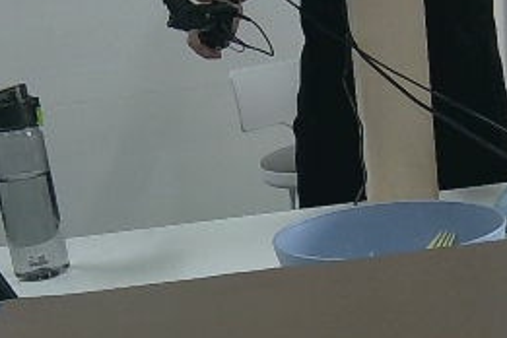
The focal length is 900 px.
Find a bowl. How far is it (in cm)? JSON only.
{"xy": [358, 232], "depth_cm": 84.1}
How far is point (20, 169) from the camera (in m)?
1.076
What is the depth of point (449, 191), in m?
1.355
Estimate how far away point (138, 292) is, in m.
0.644
